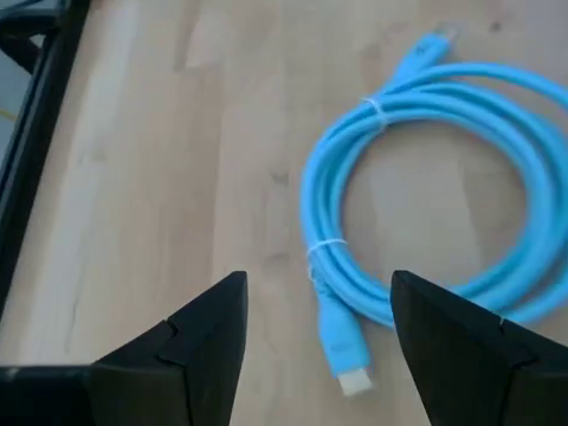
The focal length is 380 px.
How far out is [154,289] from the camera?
0.740 ft

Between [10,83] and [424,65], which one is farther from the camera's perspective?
[10,83]

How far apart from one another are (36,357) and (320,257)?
190 mm

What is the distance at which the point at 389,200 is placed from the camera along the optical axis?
19.9 centimetres

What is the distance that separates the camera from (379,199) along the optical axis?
0.201m

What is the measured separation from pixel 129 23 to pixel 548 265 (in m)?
0.377

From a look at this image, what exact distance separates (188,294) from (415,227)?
128mm

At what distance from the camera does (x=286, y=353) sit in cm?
18.5

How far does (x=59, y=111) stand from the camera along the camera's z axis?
332 mm

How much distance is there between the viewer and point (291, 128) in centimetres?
24.0

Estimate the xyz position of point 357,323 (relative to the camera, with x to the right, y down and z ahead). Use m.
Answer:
(0.035, 0.052, 0.179)

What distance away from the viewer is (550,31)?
0.208m

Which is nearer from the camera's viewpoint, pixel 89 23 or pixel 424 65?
pixel 424 65

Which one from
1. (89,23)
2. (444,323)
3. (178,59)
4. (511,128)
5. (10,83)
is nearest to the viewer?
(444,323)

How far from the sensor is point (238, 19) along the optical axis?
0.302m

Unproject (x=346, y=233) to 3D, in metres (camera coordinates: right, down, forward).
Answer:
(0.032, 0.011, 0.200)

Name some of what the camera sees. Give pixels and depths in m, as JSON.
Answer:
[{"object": "coil", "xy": [457, 188], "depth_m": 0.190}]

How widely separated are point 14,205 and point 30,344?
105 mm
